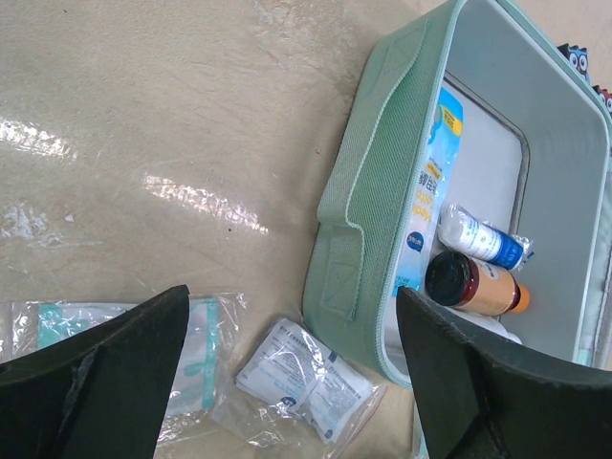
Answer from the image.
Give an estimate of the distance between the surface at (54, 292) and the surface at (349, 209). 0.164 metres
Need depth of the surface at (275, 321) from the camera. 0.249 metres
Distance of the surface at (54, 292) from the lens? 0.187 metres
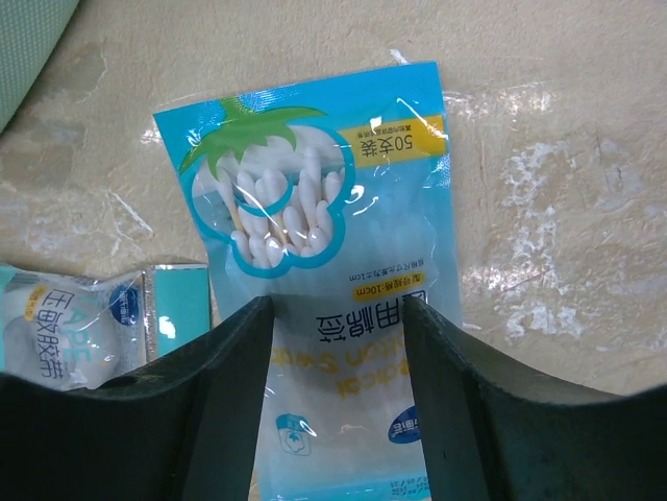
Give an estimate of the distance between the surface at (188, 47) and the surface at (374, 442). 0.162 metres
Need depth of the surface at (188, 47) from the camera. 0.141 metres
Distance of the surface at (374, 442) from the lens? 0.163 metres
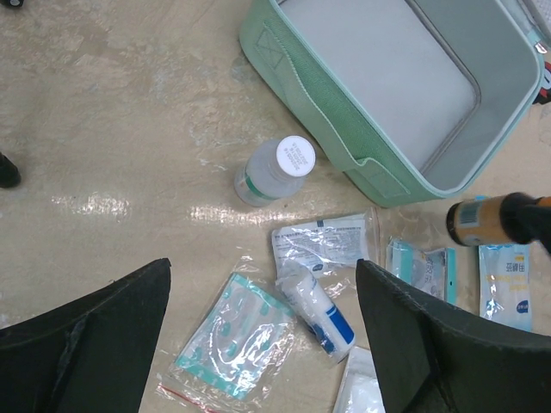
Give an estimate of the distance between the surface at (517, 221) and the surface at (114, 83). 0.353 metres
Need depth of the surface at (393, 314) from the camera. 0.100 metres
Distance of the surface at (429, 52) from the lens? 0.397 metres
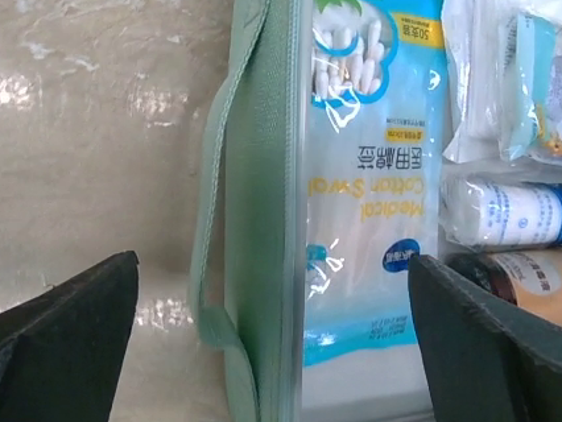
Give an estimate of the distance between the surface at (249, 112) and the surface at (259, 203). 0.031 metres
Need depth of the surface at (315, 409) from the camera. 0.253 metres
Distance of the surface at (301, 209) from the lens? 0.156 metres
